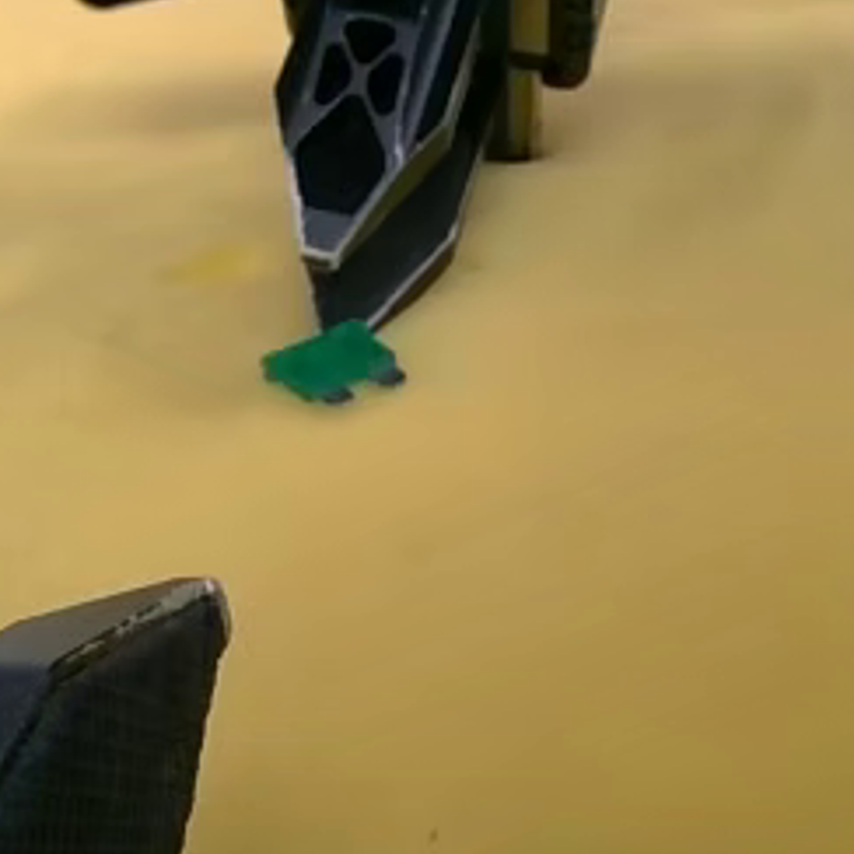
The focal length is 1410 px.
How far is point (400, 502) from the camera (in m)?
0.190
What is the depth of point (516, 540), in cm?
18.1
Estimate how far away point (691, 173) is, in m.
0.283
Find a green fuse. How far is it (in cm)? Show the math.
Location: (334, 362)
Edge pixels: (281, 384), (387, 349)
Span in pixels = sqrt((387 - 281)^2 + (384 - 349)^2) = 112 px
Physical span: about 1.8 cm
Depth = focal length * physical span / span in pixels = 1410 * 1.8 / 112 = 22.7 cm
